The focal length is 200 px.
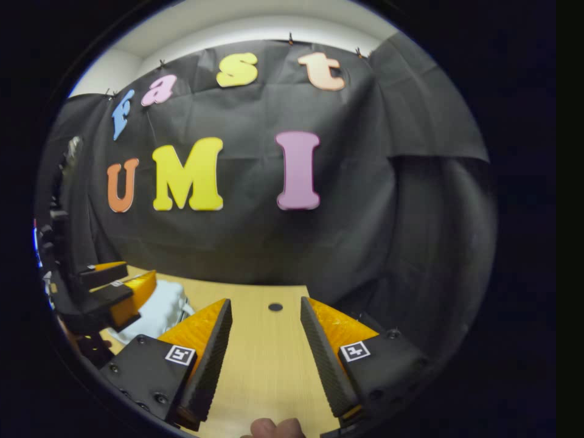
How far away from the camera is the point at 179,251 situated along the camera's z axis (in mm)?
747

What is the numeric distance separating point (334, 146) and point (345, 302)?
780 millimetres

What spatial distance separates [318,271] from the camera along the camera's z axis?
0.805m

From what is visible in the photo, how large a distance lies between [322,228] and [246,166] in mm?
391

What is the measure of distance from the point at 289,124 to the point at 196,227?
59.0cm

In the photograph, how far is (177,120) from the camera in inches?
25.19

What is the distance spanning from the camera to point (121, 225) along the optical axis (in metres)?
0.700

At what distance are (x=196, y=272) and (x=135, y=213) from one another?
16.61 inches

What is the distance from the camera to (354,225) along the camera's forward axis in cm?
78.0

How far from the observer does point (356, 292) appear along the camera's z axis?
853mm

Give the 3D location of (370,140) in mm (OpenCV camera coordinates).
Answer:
(333, -370, 733)

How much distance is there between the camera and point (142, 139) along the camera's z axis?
636 mm

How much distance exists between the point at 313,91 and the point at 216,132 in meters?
0.444

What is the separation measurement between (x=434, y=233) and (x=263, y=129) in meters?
0.767

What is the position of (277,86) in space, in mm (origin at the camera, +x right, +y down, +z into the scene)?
(-30, -626, 659)

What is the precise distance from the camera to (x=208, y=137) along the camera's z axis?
67.8 centimetres

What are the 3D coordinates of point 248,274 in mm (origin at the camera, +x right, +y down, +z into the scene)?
(-179, 260, 796)

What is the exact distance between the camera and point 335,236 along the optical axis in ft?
2.568
